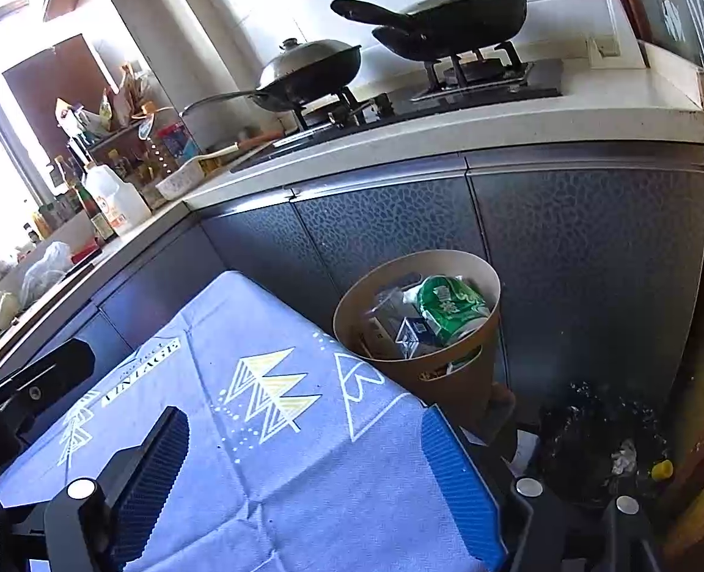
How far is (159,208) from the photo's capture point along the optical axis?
1.071 metres

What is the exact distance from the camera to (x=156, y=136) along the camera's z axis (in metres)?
1.036

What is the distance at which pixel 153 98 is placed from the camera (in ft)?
3.669

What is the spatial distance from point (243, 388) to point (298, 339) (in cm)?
8.2

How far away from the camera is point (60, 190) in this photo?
1114mm

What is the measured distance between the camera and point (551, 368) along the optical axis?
63.5cm

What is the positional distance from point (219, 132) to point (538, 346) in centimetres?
124.7

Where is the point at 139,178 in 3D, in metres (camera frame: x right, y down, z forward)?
(-0.694, -0.377, 1.079)

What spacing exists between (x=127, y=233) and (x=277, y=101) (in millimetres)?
621

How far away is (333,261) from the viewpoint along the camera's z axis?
808 millimetres

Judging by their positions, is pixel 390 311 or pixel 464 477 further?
pixel 390 311

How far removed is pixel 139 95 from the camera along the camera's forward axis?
1.106 metres

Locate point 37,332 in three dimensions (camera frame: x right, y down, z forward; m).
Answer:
(-0.721, 0.092, 0.644)

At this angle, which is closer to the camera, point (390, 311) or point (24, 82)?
point (390, 311)

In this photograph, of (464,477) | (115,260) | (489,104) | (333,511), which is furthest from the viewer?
(115,260)

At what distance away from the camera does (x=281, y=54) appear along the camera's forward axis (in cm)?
77.0

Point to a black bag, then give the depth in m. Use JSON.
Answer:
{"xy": [601, 443], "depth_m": 0.576}

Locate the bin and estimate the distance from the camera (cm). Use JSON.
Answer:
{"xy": [429, 388], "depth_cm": 40.6}

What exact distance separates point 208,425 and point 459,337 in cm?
28.6
